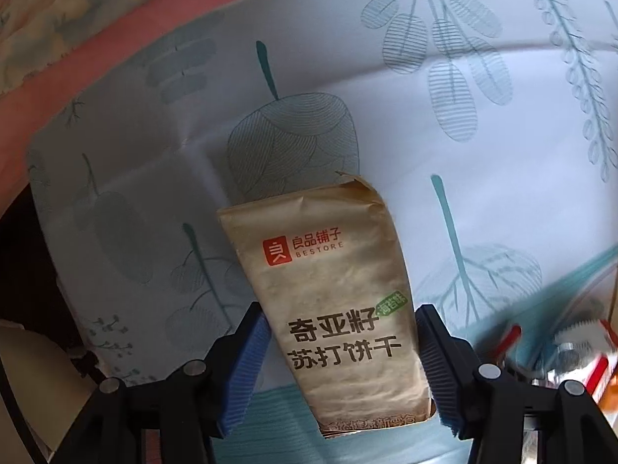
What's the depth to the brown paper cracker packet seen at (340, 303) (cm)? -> 9.8 centimeters.
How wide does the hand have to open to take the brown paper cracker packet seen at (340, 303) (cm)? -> 5.0 centimeters.
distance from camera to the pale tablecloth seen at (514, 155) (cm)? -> 12.9 centimeters.
